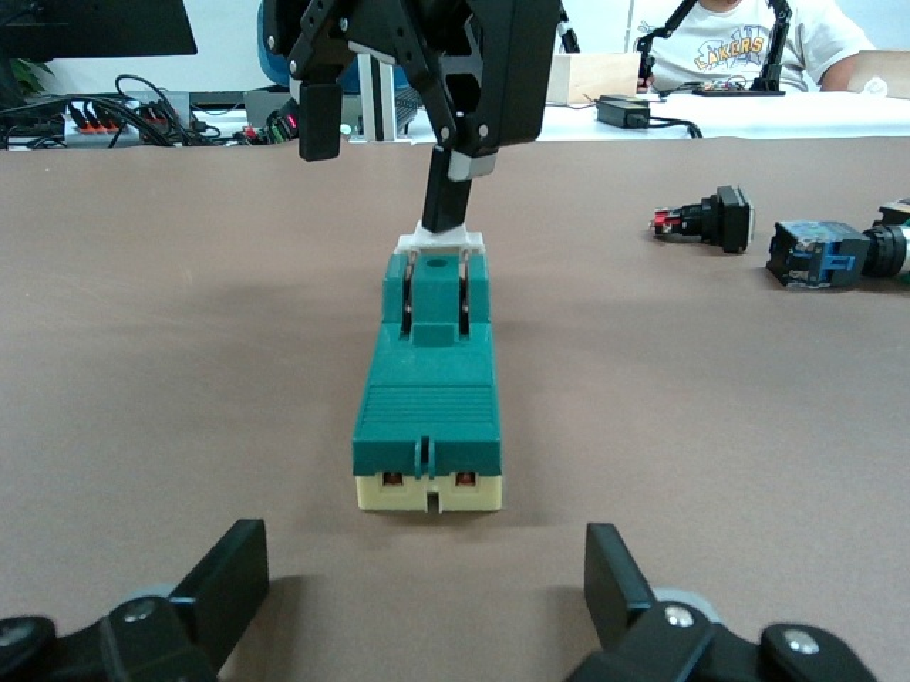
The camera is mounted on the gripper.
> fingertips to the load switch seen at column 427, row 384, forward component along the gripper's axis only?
About 16 mm.
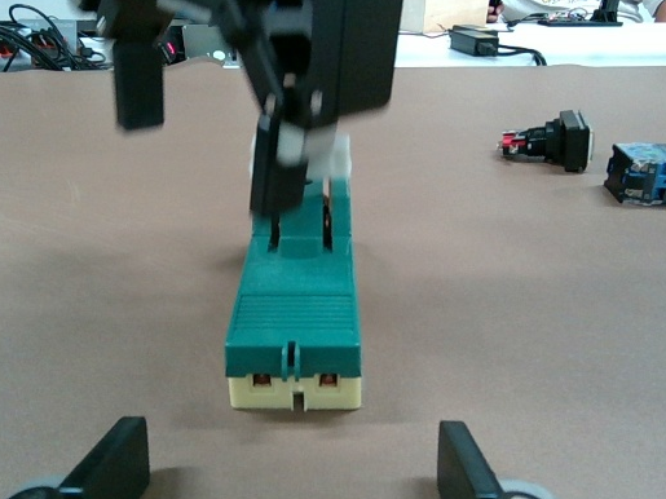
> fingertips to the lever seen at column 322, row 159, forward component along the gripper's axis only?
About 39 mm.
